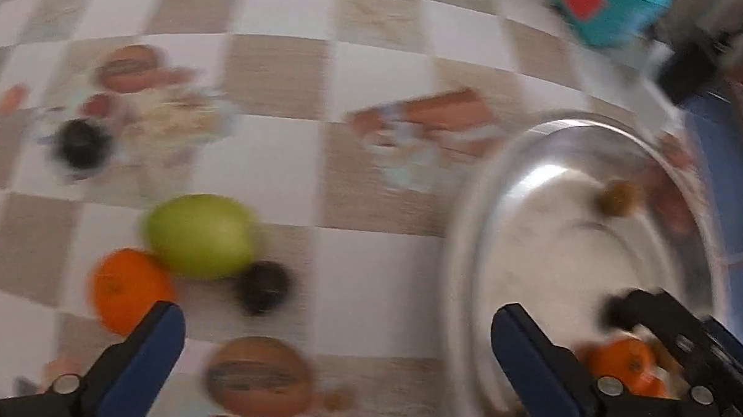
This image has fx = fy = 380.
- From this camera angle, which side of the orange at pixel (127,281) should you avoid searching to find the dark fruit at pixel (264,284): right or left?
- Left
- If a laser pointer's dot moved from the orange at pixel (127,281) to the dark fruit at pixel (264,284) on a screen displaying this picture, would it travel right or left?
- Right
